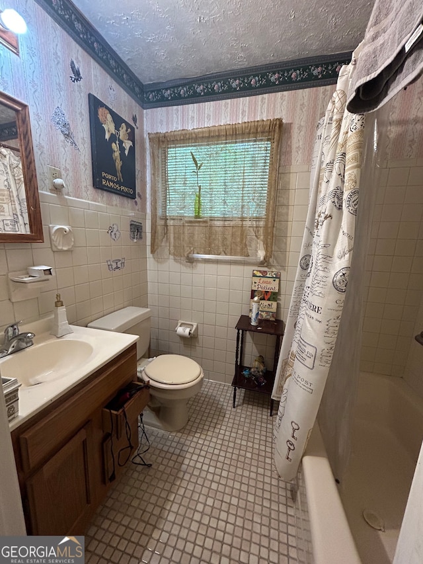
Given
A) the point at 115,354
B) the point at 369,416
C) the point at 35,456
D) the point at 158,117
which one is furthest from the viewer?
the point at 158,117

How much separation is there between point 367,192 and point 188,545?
1730 millimetres

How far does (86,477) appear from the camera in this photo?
922 millimetres

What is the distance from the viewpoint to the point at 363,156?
975 millimetres

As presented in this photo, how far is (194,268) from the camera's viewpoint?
6.49 feet

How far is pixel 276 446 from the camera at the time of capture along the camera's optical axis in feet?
3.72

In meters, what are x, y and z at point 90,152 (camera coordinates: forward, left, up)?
(1.41, 0.75, 0.81)

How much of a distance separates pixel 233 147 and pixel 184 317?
57.0 inches

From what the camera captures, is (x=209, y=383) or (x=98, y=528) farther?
(x=209, y=383)

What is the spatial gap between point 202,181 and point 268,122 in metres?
0.60

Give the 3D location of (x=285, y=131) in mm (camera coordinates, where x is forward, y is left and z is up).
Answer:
(1639, -537, 1088)

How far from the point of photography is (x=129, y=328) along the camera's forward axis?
1559 mm

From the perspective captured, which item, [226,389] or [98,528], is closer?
[98,528]

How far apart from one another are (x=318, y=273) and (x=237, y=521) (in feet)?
4.01

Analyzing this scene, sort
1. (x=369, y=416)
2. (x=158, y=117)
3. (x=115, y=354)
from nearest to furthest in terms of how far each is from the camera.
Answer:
(x=115, y=354) → (x=369, y=416) → (x=158, y=117)

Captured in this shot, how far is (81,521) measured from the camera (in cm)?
91

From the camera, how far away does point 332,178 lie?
0.93m

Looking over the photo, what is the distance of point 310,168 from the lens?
5.22 feet

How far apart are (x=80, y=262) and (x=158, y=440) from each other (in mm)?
1250

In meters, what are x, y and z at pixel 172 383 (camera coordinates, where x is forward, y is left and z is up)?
(1.40, 0.24, -0.63)

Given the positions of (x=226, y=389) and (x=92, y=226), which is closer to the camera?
(x=92, y=226)

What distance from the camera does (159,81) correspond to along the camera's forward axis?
69.2 inches

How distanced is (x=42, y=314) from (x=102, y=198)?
32.4 inches
